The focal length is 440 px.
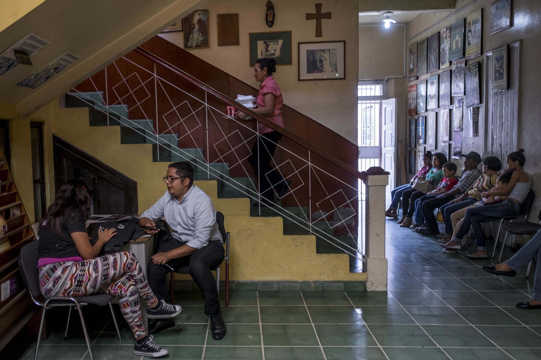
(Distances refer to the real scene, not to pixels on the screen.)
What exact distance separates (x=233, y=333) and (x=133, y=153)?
1.88m

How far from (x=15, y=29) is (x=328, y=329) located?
2664 mm

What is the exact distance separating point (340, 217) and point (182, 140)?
2.15 meters

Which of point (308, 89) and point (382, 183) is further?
point (308, 89)

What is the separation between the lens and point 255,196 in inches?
179

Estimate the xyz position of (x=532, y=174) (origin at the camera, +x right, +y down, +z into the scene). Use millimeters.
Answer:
(3031, -61, 5137)

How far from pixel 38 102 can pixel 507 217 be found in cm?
481

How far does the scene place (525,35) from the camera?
520 cm

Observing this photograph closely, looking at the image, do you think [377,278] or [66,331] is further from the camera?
[377,278]

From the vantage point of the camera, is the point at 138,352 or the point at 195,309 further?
the point at 195,309

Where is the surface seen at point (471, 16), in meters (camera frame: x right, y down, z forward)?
(2.94, -2.38, 6.47)

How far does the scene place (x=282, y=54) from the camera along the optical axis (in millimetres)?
5527

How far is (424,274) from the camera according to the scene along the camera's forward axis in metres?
4.44

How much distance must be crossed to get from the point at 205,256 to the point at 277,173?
1562 mm

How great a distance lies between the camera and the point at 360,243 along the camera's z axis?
17.6 ft

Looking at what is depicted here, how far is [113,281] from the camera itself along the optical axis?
111 inches

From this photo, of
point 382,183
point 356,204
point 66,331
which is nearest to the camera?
point 66,331

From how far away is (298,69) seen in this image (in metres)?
5.54

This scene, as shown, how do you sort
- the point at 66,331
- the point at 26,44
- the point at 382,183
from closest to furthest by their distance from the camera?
the point at 26,44 → the point at 66,331 → the point at 382,183

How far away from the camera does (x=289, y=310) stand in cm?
353

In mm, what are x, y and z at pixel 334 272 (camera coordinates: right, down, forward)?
(567, 821, 3918)

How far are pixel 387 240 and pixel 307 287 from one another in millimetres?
2383

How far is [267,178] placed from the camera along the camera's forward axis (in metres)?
4.36
